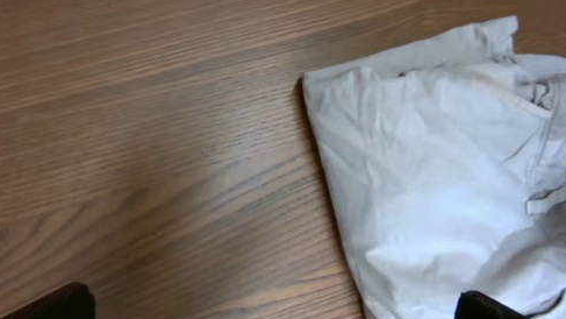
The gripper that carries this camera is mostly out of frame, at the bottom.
> What is the separation between the fingertips and the cloth seen at column 470, row 151, in meters?
roughly 0.280 m
